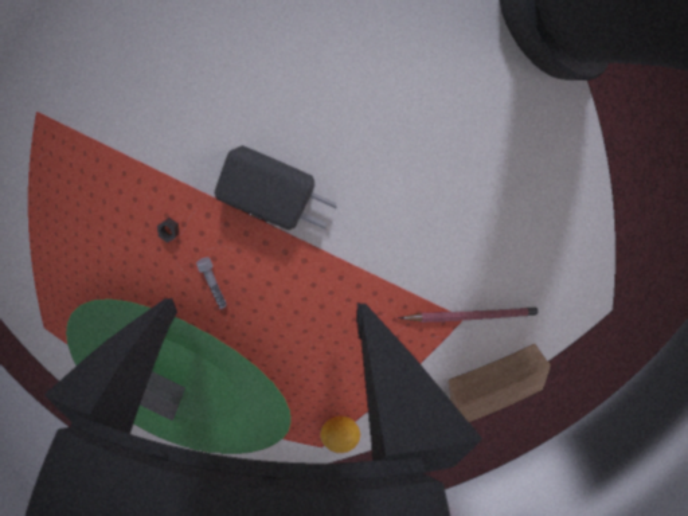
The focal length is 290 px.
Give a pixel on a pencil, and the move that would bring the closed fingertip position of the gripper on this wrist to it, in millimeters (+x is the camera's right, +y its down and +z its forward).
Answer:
(470, 315), offset (137, 18, 63)

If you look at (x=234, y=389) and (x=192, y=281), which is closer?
(x=192, y=281)

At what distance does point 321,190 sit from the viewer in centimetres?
15.6

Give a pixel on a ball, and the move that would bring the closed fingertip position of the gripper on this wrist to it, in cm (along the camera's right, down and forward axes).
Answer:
(340, 434), offset (3.9, 13.9, 9.6)

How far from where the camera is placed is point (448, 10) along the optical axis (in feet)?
0.354

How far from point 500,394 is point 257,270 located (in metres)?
0.235

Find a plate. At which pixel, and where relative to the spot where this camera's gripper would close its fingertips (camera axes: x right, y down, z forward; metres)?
(208, 378), offset (-0.078, 0.081, 0.084)

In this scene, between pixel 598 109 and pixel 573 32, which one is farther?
pixel 598 109

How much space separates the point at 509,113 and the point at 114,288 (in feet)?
0.995

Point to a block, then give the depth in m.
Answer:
(163,395), 0.204 m

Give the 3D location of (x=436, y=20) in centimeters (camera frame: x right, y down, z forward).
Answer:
(4.9, -12.7, 11.2)

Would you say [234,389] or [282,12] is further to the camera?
[234,389]

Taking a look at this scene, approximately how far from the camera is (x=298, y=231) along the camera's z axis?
0.547 feet

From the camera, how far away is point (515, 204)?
16.7 centimetres

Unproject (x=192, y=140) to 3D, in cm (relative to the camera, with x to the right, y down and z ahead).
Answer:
(-8.4, -6.5, 13.5)

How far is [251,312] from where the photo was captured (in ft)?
0.628

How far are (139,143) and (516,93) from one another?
0.747ft

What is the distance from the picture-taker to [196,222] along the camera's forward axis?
0.157m

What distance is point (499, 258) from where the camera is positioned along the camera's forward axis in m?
0.186

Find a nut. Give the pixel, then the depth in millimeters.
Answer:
(164,233), 155 millimeters

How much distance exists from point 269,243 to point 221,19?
134 mm

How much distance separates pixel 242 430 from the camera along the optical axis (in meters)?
0.255

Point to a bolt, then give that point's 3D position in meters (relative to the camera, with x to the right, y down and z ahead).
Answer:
[206,266], at (-0.084, 0.005, 0.162)
